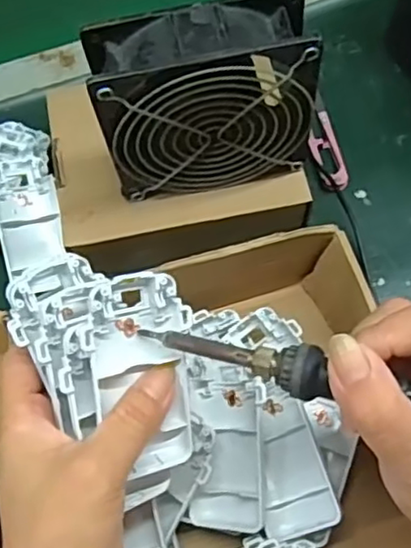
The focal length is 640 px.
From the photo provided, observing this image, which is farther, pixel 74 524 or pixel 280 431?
pixel 280 431

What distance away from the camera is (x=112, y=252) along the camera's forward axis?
1.356 feet

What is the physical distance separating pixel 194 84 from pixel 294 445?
20.8 centimetres

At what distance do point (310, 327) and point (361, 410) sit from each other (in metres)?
0.197

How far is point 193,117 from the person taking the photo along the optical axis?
34.7 cm

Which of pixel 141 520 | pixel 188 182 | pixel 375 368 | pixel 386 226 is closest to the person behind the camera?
pixel 375 368

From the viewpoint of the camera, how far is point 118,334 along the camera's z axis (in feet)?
0.974

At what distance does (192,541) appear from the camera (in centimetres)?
38.0

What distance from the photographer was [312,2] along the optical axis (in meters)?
0.545

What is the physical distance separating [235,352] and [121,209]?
0.553ft

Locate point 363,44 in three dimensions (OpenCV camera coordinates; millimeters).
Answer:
(132, -193, 530)

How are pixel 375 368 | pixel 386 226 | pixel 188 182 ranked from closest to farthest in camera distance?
pixel 375 368 < pixel 188 182 < pixel 386 226

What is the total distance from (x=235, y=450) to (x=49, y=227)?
0.200 m

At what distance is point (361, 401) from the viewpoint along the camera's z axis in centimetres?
24.2

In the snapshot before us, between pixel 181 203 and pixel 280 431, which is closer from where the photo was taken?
pixel 280 431

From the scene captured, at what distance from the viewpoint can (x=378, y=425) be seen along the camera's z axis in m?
0.239

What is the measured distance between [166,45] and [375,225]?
0.219m

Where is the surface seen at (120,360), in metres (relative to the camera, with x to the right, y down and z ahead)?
(-0.039, 0.039, 0.291)

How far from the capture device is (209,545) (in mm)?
380

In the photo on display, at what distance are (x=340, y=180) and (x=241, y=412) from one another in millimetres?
196

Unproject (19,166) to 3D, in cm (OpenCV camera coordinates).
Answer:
(-13.6, -7.9, 46.2)

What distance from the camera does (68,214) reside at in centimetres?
41.0

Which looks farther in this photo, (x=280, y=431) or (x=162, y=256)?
(x=162, y=256)
